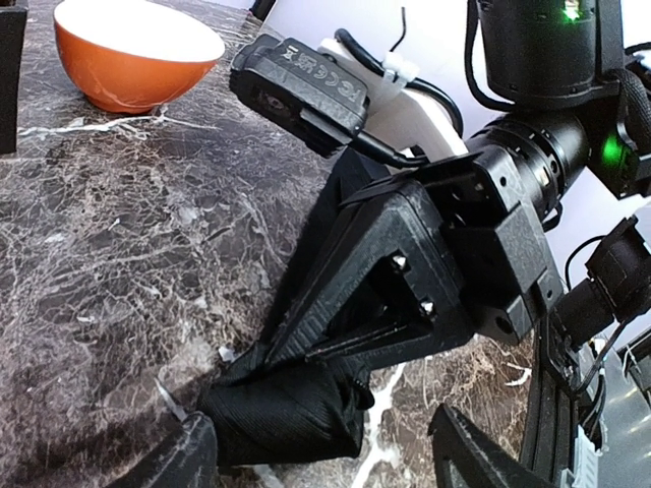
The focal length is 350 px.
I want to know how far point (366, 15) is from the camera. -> 55 centimetres.
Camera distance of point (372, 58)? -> 11 centimetres.
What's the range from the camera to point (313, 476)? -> 11 centimetres.
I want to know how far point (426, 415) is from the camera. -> 16 centimetres.
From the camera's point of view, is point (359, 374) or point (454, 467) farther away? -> Point (359, 374).
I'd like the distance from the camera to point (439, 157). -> 13 centimetres.
